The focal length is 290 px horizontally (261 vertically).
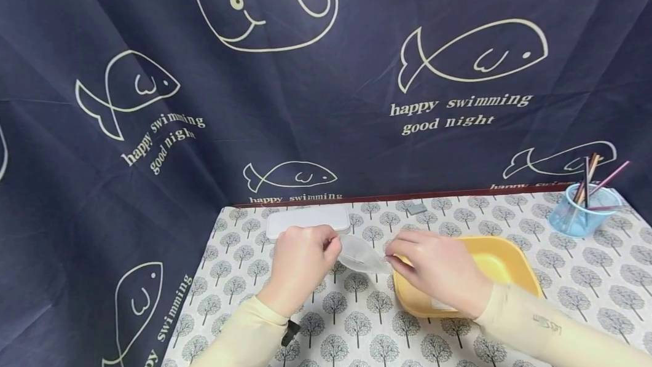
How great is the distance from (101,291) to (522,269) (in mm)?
705

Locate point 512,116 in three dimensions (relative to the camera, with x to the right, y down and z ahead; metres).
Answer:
(0.364, -0.145, 0.562)

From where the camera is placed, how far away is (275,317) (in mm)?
336

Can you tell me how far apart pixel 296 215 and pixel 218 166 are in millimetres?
235

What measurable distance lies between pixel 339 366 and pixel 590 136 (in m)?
0.69

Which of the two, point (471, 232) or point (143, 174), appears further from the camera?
point (471, 232)

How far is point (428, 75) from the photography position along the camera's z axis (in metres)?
0.51

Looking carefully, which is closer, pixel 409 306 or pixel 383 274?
pixel 409 306

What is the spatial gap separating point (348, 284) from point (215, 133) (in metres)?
0.46

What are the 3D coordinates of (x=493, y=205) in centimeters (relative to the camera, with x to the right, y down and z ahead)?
(40.5, 5.8, 68.7)

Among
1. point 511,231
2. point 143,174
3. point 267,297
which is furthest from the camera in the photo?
point 511,231

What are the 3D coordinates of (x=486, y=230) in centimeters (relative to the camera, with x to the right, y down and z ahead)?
(36.2, 11.7, 64.0)

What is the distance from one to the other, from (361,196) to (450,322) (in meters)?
0.37

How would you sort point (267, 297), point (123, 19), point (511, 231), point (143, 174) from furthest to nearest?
point (511, 231) → point (143, 174) → point (123, 19) → point (267, 297)

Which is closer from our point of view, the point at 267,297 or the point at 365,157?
the point at 267,297

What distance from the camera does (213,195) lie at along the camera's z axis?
0.78 m

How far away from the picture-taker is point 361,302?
0.56 metres

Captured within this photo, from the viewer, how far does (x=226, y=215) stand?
30.93 inches

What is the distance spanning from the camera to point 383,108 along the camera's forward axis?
54.9 cm

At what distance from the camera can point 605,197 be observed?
0.66 m

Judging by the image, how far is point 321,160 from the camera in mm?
669

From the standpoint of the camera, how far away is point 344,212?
28.83 inches

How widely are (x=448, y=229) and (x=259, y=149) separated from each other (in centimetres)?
47.9
